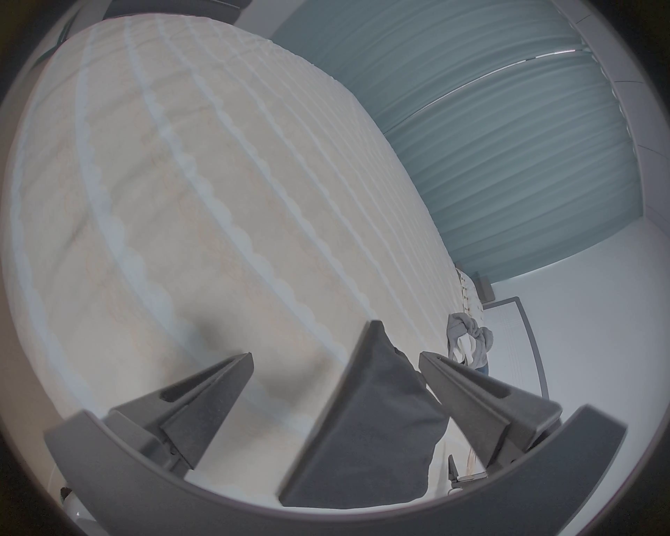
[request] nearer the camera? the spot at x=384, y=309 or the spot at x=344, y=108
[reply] The spot at x=384, y=309, by the look of it.
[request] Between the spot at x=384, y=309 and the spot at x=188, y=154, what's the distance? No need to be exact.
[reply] About 298 mm apart.
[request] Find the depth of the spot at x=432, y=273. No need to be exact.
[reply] Close to 578 mm.
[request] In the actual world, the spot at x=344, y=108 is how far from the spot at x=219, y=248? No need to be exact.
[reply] 742 mm
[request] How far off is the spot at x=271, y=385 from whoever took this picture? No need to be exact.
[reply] The spot at x=271, y=385 sits about 116 mm away.
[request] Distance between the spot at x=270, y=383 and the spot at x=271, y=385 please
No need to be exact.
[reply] Estimated: 1 mm.
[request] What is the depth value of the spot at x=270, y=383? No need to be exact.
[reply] It's about 116 mm away.
